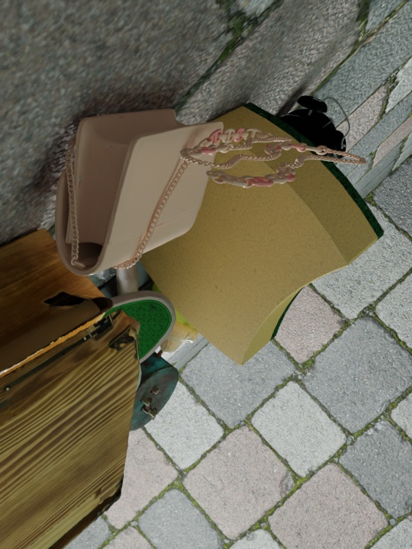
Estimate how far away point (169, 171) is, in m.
0.46
